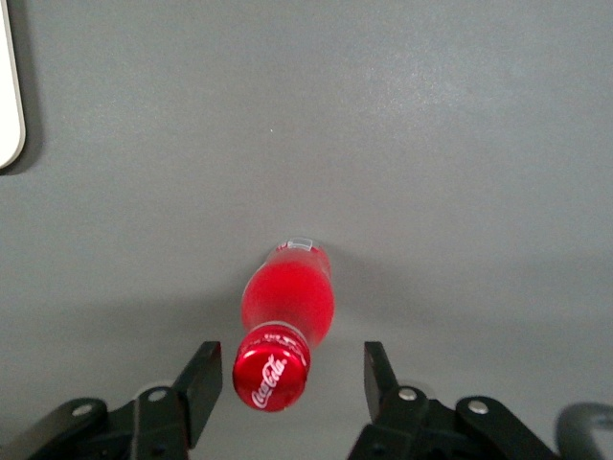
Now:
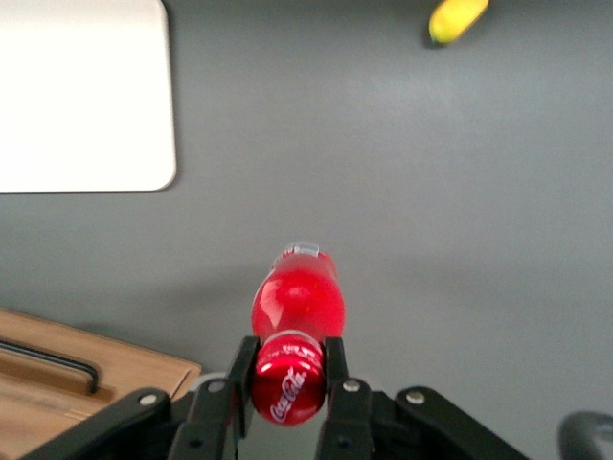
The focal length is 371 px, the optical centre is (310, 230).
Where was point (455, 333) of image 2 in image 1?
[536, 399]
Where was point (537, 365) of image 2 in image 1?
out of view
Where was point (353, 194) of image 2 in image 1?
[346, 159]
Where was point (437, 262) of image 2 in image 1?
[499, 275]
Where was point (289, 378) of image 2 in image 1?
moved
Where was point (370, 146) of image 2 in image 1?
[371, 72]
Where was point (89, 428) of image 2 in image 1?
on the gripper
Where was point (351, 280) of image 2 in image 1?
[348, 312]
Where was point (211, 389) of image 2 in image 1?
on the gripper
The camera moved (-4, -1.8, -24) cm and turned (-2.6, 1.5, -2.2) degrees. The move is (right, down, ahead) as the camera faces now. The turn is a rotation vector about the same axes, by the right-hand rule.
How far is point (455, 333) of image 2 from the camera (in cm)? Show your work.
Match in image 1: (536, 399)
Lens distortion: small
Without the rotation = (536, 399) rotated by (2.6, -1.5, 2.2) degrees = (513, 385)
Parallax in x = 513 - 455 = 58 px
Pixels from centre = 513 - 310 = 203 px
Depth = (focal length · move right - pixels from centre · move ahead) / parallax = (371 · (-4) - 203 · (-24)) / 58 = (-1484 - (-4872)) / 58 = 3388 / 58 = 58.4 cm
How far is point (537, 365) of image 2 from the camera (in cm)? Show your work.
Match in image 1: out of view, so can't triangulate
Depth by eye ≈ 59.9 cm
